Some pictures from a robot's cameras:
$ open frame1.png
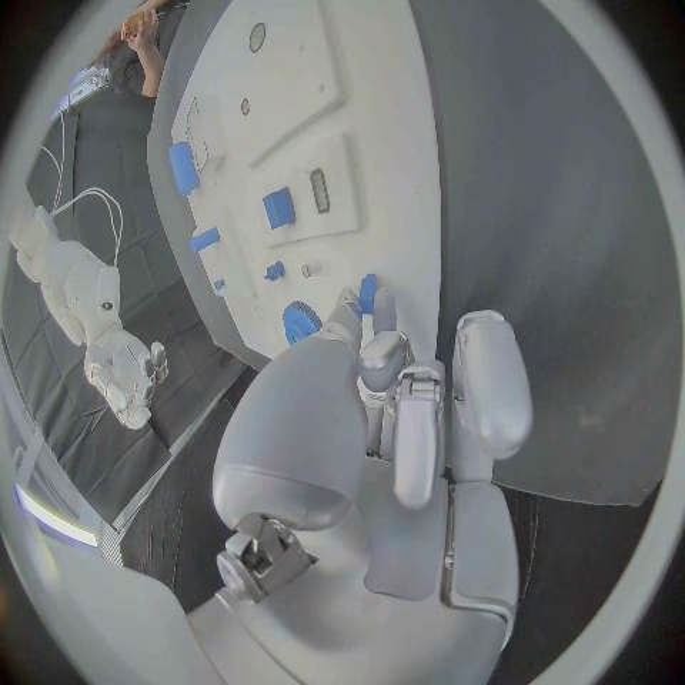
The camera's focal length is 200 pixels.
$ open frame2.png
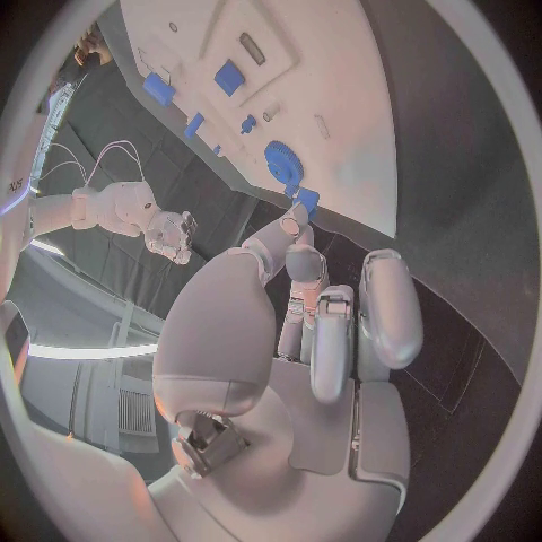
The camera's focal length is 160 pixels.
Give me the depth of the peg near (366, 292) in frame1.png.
0.125 m

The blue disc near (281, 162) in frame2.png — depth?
0.172 m

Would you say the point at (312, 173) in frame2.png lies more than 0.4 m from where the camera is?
Nope

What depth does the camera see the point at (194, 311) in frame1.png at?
0.903 m

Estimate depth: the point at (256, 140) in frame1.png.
0.122 m

